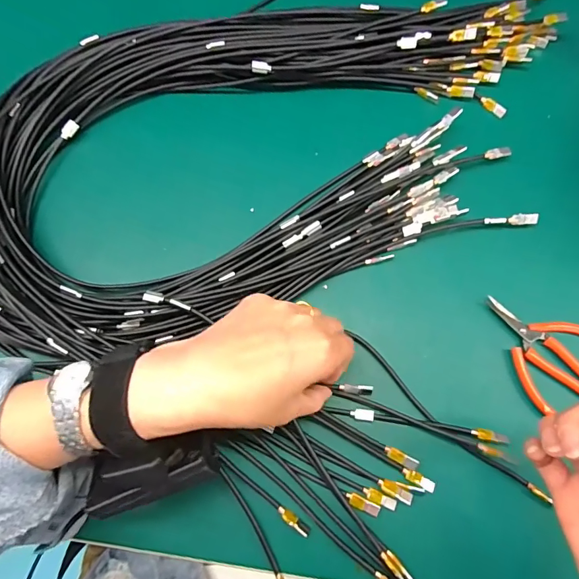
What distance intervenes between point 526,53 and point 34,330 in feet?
1.561

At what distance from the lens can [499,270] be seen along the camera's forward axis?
332mm

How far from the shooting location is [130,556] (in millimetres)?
351

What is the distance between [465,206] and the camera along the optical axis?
1.097 ft

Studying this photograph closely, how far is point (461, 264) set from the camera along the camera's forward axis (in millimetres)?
331

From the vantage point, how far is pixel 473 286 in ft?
1.075

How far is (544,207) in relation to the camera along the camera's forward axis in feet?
1.109

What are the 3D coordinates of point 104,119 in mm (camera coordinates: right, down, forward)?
(-169, -156, 386)

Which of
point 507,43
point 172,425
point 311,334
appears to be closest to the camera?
point 172,425

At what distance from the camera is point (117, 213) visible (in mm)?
405

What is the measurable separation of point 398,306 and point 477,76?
229 millimetres

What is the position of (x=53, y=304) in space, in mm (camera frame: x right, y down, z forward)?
(-171, 10, 312)

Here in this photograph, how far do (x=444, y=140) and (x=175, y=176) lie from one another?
26.6 centimetres

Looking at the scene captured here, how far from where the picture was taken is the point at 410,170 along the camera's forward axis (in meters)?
0.335

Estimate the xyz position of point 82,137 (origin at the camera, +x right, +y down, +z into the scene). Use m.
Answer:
(-0.189, -0.140, 0.386)

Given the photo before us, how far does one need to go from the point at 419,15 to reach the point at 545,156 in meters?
0.169

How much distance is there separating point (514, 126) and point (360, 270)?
7.81 inches

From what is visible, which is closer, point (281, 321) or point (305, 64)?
point (281, 321)

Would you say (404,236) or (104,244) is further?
(104,244)

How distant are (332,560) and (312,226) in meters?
0.235

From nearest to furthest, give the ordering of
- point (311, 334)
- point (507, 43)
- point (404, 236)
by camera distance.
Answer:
point (311, 334) < point (404, 236) < point (507, 43)

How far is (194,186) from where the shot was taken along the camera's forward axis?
17.71 inches

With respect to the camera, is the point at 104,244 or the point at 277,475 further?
the point at 104,244
